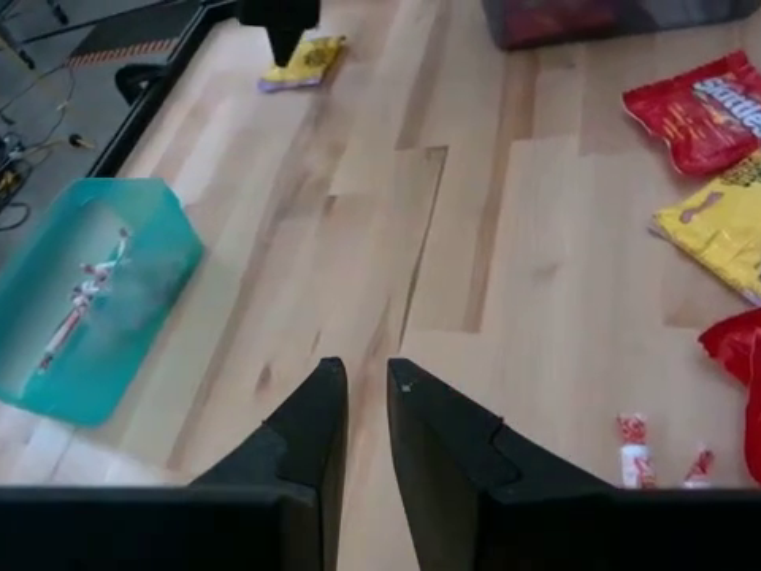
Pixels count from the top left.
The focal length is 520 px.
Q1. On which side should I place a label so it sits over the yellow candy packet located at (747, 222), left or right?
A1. right

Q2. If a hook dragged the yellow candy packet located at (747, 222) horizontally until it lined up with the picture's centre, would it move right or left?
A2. left

